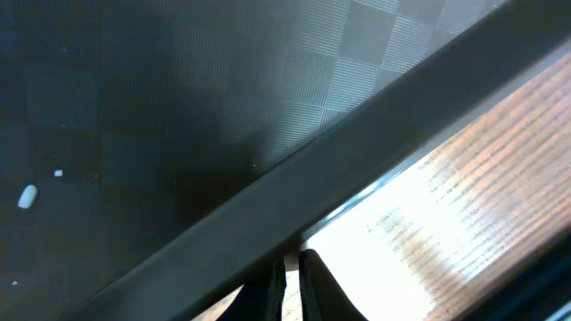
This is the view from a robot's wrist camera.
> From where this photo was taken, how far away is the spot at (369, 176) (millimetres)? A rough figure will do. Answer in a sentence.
In this image, the depth of the spot at (369, 176) is roughly 76 mm.
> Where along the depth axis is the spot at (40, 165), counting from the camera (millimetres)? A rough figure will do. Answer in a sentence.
The depth of the spot at (40, 165) is 69 mm.
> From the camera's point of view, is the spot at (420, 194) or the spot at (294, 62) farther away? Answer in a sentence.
Measured from the camera, the farther of the spot at (294, 62) and the spot at (420, 194) is the spot at (420, 194).
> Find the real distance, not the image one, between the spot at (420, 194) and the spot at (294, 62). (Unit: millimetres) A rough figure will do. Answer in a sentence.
The real-world distance between the spot at (420, 194) and the spot at (294, 62) is approximately 62 mm.
